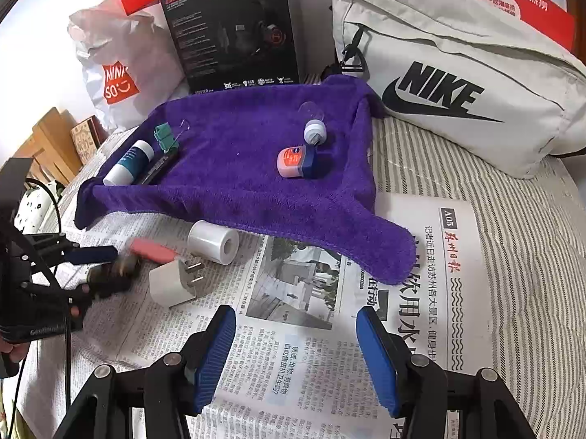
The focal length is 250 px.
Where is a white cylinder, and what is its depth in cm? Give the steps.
Location: (212, 242)
Edges: (207, 259), (218, 225)
Span in pixels = sqrt((218 - 207)^2 + (259 - 225)^2) = 36 px
True span ≈ 2.7 cm
Distance from the camera = focal length * true span / span in pixels = 250 * 2.7 / 36 = 18.8 cm
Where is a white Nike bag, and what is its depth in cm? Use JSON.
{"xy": [452, 65], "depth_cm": 16.9}
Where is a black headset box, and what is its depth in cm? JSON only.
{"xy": [253, 51], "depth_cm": 30.6}
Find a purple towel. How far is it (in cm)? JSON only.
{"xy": [224, 179], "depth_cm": 24.4}
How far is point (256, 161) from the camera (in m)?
0.25
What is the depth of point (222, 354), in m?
0.09
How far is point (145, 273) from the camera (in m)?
0.20
